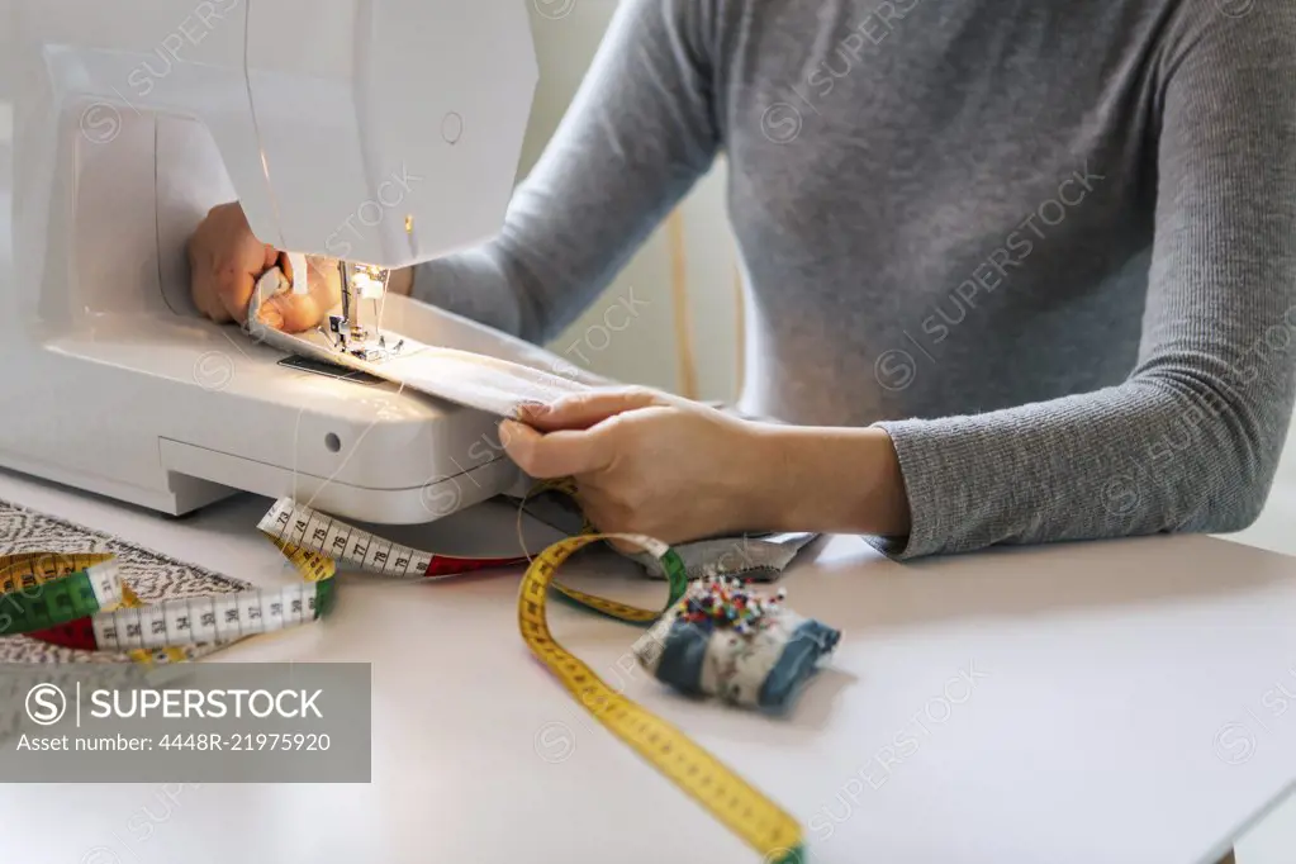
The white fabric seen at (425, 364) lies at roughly 105.5 cm from the camera.
